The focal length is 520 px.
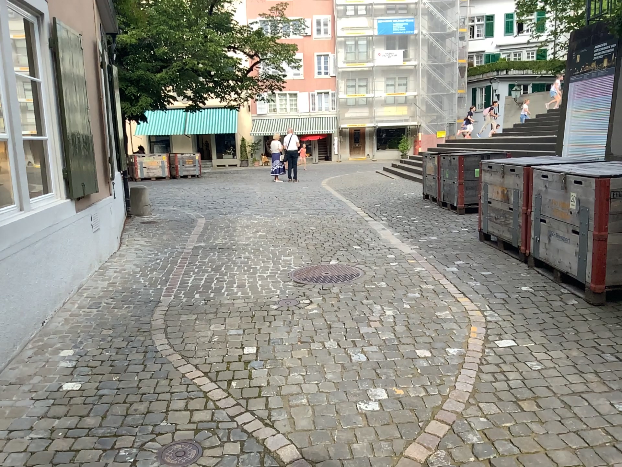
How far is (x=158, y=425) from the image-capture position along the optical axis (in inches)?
97.8

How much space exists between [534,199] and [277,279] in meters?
2.47

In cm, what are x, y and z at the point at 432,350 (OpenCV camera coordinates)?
(79, 73, 323)

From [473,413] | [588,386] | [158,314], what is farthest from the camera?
[158,314]

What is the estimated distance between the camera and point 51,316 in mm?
3799

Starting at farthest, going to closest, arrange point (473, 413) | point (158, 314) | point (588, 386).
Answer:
point (158, 314)
point (588, 386)
point (473, 413)

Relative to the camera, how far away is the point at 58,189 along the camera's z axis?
14.3ft

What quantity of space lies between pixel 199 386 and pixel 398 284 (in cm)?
225

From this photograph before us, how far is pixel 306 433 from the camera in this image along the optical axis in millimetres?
2400

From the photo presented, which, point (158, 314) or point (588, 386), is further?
point (158, 314)

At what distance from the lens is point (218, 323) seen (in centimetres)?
379

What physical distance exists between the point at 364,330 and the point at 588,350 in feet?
4.51

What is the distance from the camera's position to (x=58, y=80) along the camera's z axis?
4312 millimetres

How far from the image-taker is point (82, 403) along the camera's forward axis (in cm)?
267

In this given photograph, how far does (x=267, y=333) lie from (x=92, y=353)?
113 cm

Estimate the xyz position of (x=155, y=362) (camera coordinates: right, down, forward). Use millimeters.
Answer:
(-922, 788, 3164)

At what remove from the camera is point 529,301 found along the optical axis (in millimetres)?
3998

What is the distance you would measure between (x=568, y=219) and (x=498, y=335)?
130 cm

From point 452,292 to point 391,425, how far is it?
2103 millimetres

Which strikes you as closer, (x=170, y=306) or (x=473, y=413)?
(x=473, y=413)

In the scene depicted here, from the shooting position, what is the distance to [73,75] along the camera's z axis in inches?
182

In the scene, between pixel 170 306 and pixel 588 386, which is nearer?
pixel 588 386

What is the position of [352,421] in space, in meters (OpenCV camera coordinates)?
(0.22, 0.90, 2.48)
